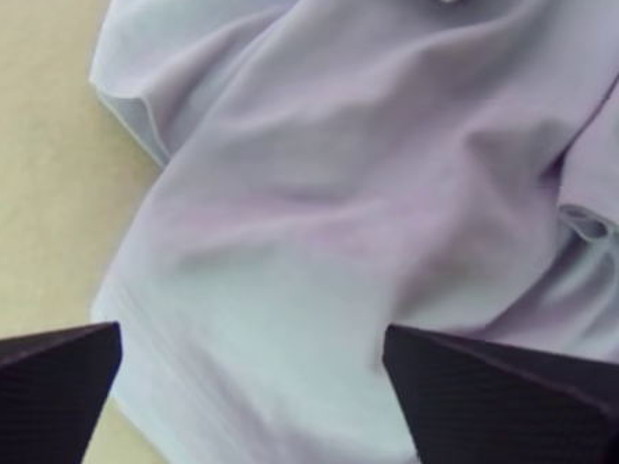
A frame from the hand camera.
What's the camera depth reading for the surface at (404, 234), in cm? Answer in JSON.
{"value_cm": 13.2}
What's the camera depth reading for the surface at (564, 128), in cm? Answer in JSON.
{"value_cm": 14.1}
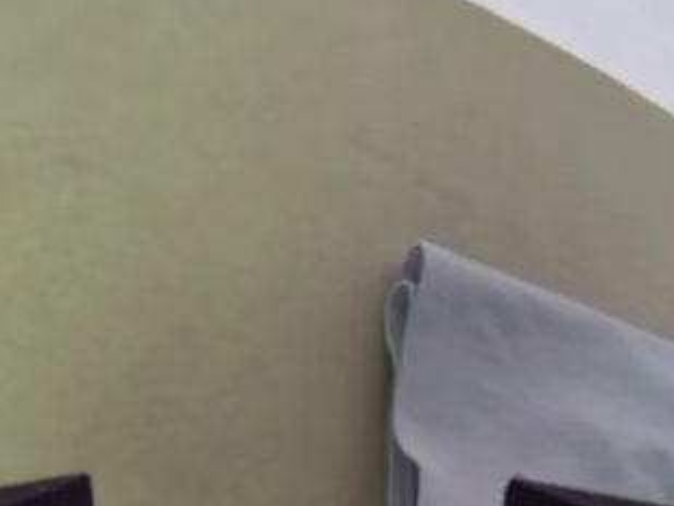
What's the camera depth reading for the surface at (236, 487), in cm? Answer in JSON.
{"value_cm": 20.5}
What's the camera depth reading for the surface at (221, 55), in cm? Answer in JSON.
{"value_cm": 28.8}
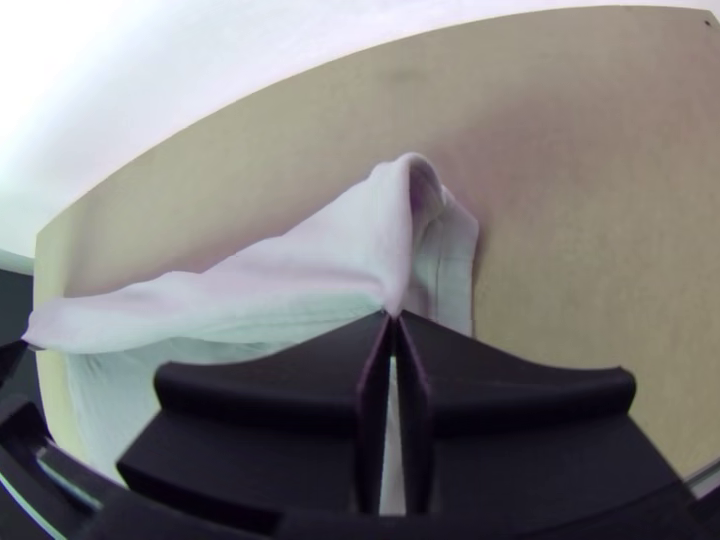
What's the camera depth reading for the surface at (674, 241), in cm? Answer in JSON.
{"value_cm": 13.8}
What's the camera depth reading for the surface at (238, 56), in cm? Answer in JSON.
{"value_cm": 25.6}
